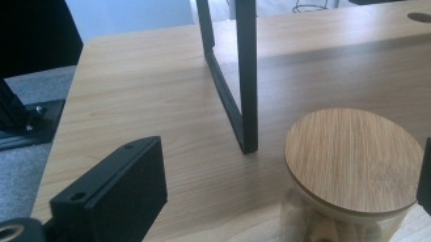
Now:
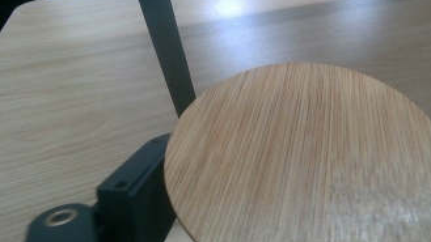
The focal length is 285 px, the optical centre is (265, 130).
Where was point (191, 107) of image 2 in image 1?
[291, 132]
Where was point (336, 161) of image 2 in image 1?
[372, 161]
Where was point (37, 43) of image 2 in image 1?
[107, 73]
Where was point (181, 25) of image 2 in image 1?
[220, 63]
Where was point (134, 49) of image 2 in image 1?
[187, 80]
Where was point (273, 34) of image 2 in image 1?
[297, 73]
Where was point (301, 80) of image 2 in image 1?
[348, 118]
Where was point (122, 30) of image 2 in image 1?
[174, 64]
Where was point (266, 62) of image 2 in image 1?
[295, 95]
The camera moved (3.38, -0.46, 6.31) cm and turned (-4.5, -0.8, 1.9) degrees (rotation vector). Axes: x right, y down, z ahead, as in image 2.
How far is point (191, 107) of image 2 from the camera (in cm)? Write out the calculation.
Match in image 1: (291, 132)
Lens distortion: small
Without the rotation = (291, 132) rotated by (4.5, 0.8, -1.9) degrees = (295, 109)
Disparity in x = 295 - 191 = 104 px
Pixels from centre = 295 - 265 = 30 px
Depth = (focal length × move right - pixels from centre × move ahead) / disparity = (285 × 3.38 - 30 × 6.31) / 104 = (963.3 - 189.3) / 104 = 774 / 104 = 7.4 cm
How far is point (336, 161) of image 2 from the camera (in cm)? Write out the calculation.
Match in image 1: (372, 161)
Lens distortion: small
Without the rotation = (372, 161) rotated by (4.5, 0.8, -1.9) degrees = (377, 135)
Disparity in x = 377 - 336 = 41 px
Pixels from centre = 377 - 265 = 112 px
Depth = (focal length × move right - pixels from centre × move ahead) / disparity = (285 × 3.38 - 112 × 6.31) / 41 = (963.3 - 706.72) / 41 = 256.58 / 41 = 6.3 cm
